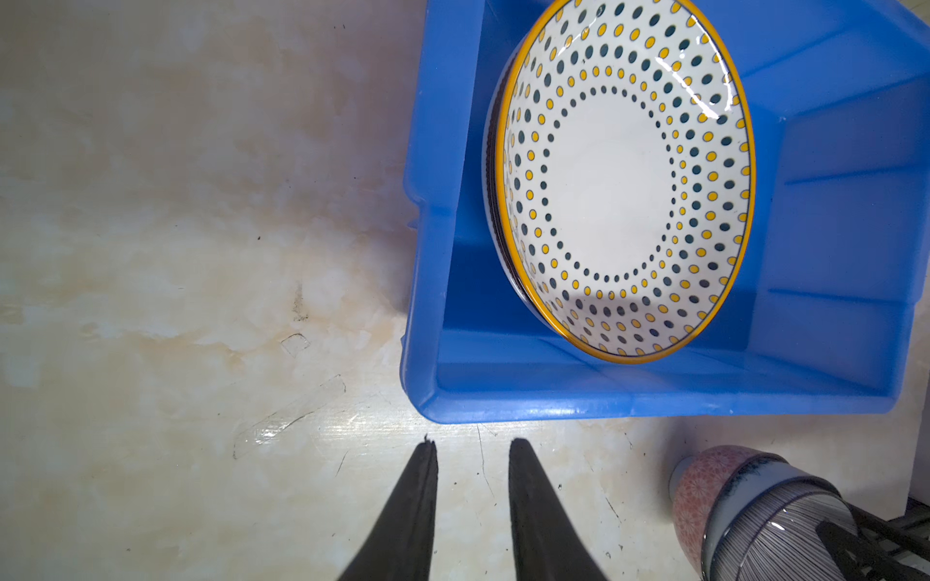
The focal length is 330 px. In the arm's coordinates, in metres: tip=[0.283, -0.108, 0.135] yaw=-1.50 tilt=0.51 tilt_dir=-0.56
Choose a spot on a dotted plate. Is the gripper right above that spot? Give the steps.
Dotted plate: at (625, 152)
Going straight down, the gripper lands at: (439, 417)
Offset right in the picture ≈ 0.143 m
Offset up in the picture ≈ 0.123 m
Picture right, in the arm's axes = (cos(yaw), sin(yaw)) = (cos(-1.50), sin(-1.50)) = (0.071, -0.997)
Picture up, in the arm's axes = (-sin(yaw), cos(yaw)) = (0.997, 0.071)
Move = offset right × picture right + offset up × picture up = 0.143 × (0.071, -0.997) + 0.123 × (0.997, 0.071) = (0.133, -0.134) m
Target = tip + move = (0.283, -0.108) + (0.133, -0.134) = (0.416, -0.242) m
Distance to move = √(0.133² + (-0.134)²) = 0.189 m
Lined up (within 0.02 m)? 0.189 ≥ 0.02, so no
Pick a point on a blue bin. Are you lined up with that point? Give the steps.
Blue bin: at (802, 347)
Going straight down, the gripper lands at: (439, 417)
Offset right in the picture ≈ 0.339 m
Offset up in the picture ≈ -0.017 m (measured parallel to the ground, though from here the point appears above the landing spot)
Picture right, in the arm's axes = (cos(yaw), sin(yaw)) = (cos(-1.50), sin(-1.50)) = (0.071, -0.997)
Picture up, in the arm's axes = (-sin(yaw), cos(yaw)) = (0.997, 0.071)
Move = offset right × picture right + offset up × picture up = 0.339 × (0.071, -0.997) + (-0.017) × (0.997, 0.071) = (0.007, -0.339) m
Target = tip + move = (0.283, -0.108) + (0.007, -0.339) = (0.290, -0.447) m
Distance to move = √(0.007² + (-0.339)²) = 0.339 m
Lined up (within 0.02 m)? 0.339 ≥ 0.02, so no
